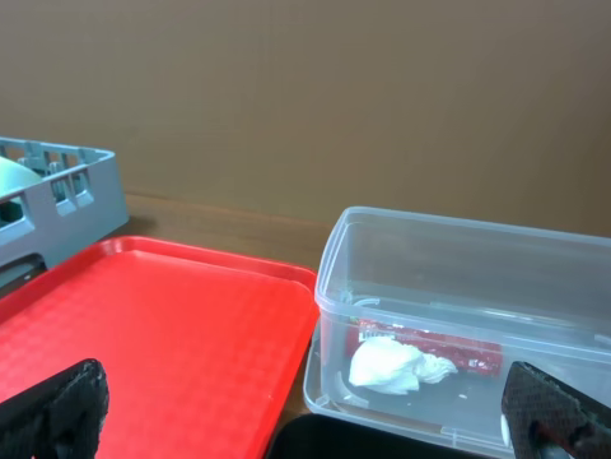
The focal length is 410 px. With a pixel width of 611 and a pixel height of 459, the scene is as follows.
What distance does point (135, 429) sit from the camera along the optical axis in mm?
292

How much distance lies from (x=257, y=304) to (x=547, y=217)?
40.8 centimetres

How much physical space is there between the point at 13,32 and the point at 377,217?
66.0cm

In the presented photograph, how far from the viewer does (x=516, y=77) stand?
50.3cm

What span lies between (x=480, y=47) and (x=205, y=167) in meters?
0.424

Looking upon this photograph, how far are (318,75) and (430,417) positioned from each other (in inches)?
17.37

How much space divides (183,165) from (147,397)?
16.81 inches

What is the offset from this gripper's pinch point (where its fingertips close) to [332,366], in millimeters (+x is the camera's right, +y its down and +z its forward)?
(20, 64, 202)

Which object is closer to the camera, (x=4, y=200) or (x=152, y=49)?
(x=4, y=200)

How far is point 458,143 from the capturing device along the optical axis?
54.9 cm

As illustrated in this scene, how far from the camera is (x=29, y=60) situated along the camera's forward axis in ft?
2.173

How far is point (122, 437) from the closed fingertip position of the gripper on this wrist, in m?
0.252

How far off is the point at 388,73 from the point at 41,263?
1.581 ft

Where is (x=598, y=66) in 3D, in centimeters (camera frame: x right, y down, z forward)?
(34.4, -19.0, 47.8)

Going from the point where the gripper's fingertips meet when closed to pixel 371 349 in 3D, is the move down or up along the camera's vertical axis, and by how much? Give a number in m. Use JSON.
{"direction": "down", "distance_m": 0.048}

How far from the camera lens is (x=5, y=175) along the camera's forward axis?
457mm

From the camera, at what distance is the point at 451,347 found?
0.866ft

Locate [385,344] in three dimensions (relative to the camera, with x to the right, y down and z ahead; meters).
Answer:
(0.053, 0.077, 0.276)

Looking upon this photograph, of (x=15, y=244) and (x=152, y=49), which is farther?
(x=152, y=49)

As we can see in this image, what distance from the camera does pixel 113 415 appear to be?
0.301 m

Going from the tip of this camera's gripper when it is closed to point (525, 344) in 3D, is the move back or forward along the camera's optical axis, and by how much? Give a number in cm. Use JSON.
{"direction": "forward", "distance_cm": 15.1}

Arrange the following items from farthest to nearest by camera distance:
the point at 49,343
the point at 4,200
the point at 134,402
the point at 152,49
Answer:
the point at 152,49 → the point at 4,200 → the point at 49,343 → the point at 134,402

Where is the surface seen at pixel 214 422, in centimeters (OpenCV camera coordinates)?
(-6.6, 14.0, 30.0)

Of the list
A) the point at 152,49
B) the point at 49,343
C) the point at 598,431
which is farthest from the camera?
the point at 152,49

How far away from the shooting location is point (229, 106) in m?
0.609

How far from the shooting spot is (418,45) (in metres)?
0.516

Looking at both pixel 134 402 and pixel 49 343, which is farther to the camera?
pixel 49 343
